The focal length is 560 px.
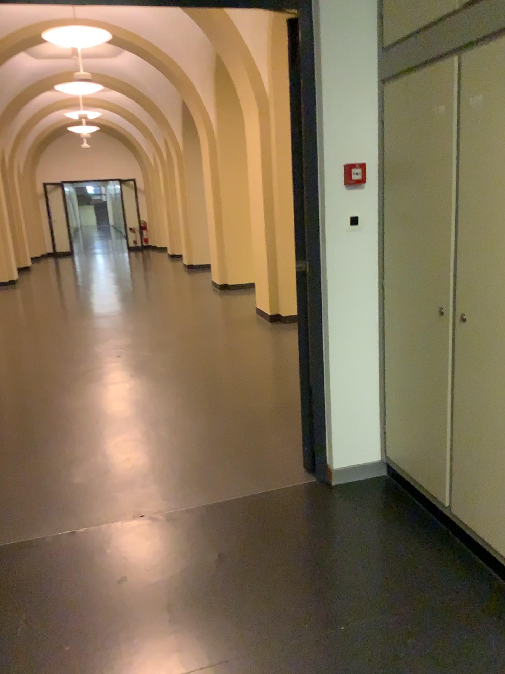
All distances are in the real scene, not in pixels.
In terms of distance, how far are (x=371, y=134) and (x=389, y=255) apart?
54 centimetres

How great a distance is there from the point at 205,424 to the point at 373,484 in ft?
4.19

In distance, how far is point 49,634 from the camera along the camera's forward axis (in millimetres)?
1901

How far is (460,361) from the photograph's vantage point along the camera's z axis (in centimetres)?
206

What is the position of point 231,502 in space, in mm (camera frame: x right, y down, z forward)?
(-96, 834, 2678)

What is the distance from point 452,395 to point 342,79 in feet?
4.61

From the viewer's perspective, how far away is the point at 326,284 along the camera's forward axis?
100.0 inches

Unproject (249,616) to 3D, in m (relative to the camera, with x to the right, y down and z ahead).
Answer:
(-0.01, 0.99, 1.93)

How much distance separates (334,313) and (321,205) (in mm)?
495

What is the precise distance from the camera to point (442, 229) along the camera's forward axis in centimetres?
205

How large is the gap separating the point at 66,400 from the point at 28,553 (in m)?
1.95

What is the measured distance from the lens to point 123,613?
1977 millimetres

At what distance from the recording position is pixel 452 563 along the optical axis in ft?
7.02

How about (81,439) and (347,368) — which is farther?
(81,439)

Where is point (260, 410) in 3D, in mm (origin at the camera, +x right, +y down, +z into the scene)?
(62, 557, 3822)

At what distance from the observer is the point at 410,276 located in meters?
2.32

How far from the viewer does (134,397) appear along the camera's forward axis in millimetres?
4203

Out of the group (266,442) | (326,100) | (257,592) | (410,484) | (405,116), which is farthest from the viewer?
(266,442)

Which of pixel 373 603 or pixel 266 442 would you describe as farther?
pixel 266 442

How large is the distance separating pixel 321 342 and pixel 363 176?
0.77 metres

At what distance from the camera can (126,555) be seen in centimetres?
231

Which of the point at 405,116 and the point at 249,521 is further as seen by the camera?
the point at 249,521

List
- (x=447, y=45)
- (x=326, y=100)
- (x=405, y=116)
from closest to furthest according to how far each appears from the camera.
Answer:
(x=447, y=45) < (x=405, y=116) < (x=326, y=100)
